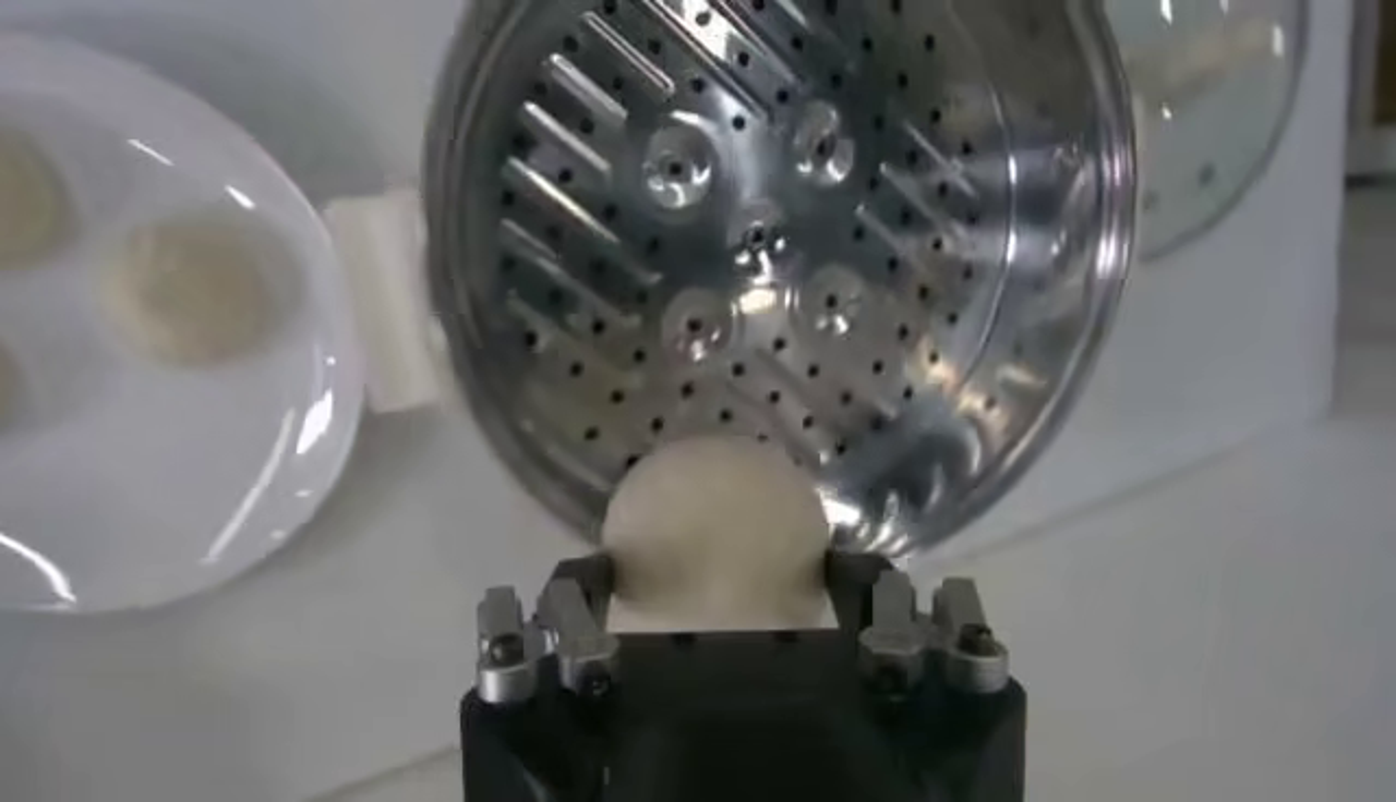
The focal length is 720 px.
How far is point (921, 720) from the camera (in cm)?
14.6
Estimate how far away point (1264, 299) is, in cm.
63.4
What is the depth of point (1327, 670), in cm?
54.7
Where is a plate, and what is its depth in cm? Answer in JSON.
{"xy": [171, 467], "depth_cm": 43.9}
